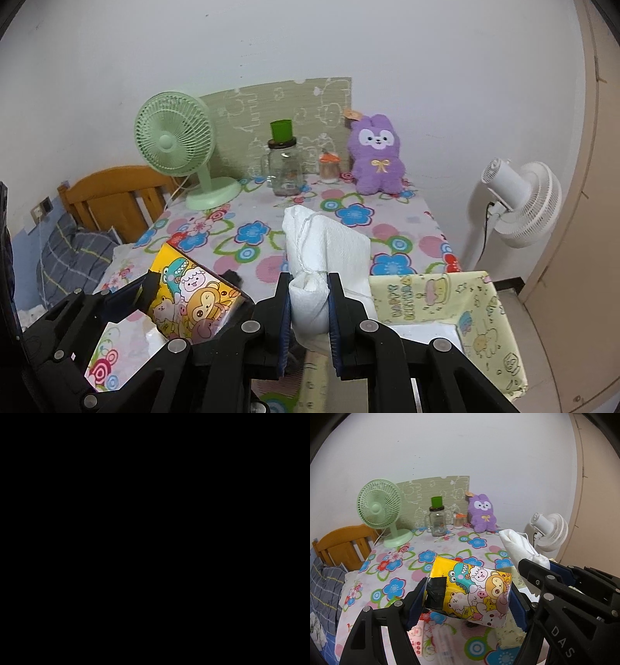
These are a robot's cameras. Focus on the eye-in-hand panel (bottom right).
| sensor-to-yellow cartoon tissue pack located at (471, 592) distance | 9 cm. |
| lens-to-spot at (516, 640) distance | 12 cm. |
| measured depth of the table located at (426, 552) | 46 cm. |
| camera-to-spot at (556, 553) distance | 108 cm. |
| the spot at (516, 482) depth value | 64 cm. |
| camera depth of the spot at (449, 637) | 20 cm. |
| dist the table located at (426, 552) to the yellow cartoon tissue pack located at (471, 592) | 40 cm. |
